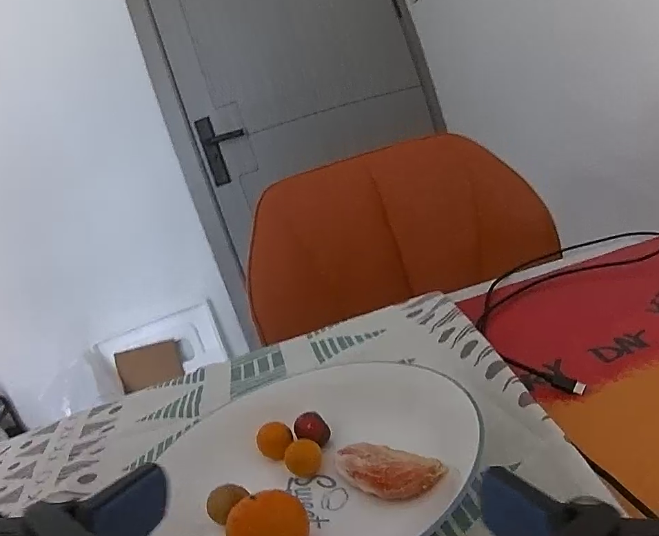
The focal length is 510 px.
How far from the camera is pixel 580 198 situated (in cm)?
104.2

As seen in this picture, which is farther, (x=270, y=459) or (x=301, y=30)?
(x=301, y=30)

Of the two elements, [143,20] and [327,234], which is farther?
[143,20]

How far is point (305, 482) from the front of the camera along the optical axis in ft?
0.96

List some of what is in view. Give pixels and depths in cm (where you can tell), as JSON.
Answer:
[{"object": "white plate", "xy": [402, 388], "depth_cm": 31.5}, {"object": "red fruit", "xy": [312, 428], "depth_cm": 31.4}, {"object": "brownish fruit", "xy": [226, 501]}]

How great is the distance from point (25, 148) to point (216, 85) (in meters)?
0.70

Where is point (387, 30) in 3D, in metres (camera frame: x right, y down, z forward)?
(0.196, -0.817, 1.619)

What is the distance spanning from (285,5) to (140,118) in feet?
1.99

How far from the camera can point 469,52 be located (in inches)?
51.65

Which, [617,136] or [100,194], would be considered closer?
[617,136]

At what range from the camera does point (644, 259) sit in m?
0.47

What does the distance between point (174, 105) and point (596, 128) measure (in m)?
1.25

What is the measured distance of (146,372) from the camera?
1.68m

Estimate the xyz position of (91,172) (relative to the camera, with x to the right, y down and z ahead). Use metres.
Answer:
(-0.795, -0.346, 1.596)

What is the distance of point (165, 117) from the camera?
62.37 inches

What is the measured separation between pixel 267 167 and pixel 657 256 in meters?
1.35

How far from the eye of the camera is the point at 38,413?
1.71 m

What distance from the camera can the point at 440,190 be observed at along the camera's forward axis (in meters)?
0.79
